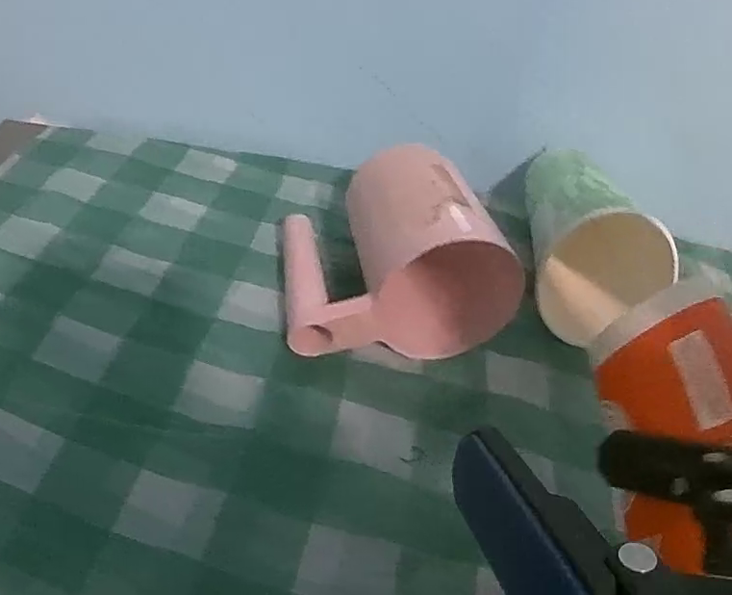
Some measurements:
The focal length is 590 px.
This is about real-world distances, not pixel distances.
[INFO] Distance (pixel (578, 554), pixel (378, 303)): 199 millimeters
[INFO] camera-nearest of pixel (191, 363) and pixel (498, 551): pixel (498, 551)
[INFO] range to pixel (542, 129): 406 millimeters
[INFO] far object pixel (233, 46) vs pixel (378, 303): pixel (233, 46)
